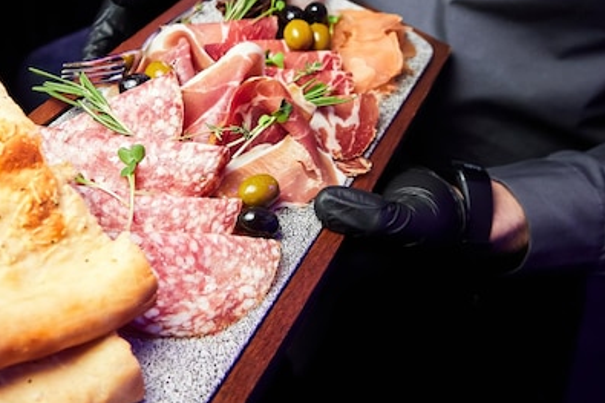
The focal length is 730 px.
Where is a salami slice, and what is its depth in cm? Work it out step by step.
Pixel: (150, 169)
Edge pixels: (43, 141), (219, 175)
Size in the image = √((219 - 43)² + (175 - 141)²) = 179 px
Physical size ≈ 9.5 cm
Depth = focal length · physical size / size in the image = 730 · 9.5 / 179 = 38.7 cm
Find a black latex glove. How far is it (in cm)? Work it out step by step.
Pixel: (400, 212)
Edge pixels: (314, 209), (489, 212)
Size in the image = √((489 - 314)² + (212 - 209)²) = 175 px
Physical size ≈ 10.0 cm
Depth = focal length · physical size / size in the image = 730 · 10.0 / 175 = 41.7 cm
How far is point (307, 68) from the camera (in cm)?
48.1
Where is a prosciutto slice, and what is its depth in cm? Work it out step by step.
Pixel: (284, 169)
Edge pixels: (224, 169), (342, 172)
Size in the image = √((342 - 224)² + (172 - 169)²) = 118 px
Physical size ≈ 6.7 cm
Depth = focal length · physical size / size in the image = 730 · 6.7 / 118 = 41.4 cm
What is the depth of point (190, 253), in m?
0.364
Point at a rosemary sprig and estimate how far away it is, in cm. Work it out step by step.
Pixel: (81, 98)
Edge pixels: (28, 68), (132, 134)
Size in the image = √((132 - 28)² + (134 - 68)²) = 123 px
Physical size ≈ 7.2 cm
Depth = focal length · physical size / size in the image = 730 · 7.2 / 123 = 42.7 cm
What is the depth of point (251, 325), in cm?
35.7
